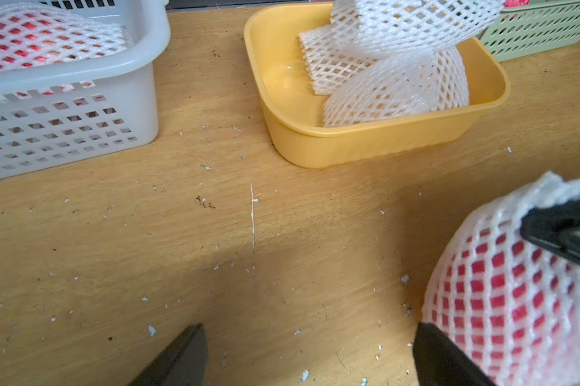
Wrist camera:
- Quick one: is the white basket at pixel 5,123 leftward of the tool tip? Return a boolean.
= true
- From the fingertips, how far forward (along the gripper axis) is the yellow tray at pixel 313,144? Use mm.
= 144
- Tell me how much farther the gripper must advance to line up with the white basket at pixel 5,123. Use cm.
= 9.8
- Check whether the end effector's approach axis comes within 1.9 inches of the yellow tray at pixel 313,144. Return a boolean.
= true
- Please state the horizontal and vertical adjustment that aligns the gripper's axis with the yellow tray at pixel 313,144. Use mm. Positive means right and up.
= 7, 20
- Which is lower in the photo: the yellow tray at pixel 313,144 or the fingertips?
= the fingertips
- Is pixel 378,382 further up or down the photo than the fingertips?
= down
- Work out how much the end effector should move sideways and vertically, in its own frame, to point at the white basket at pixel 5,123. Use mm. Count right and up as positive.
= -181, 48
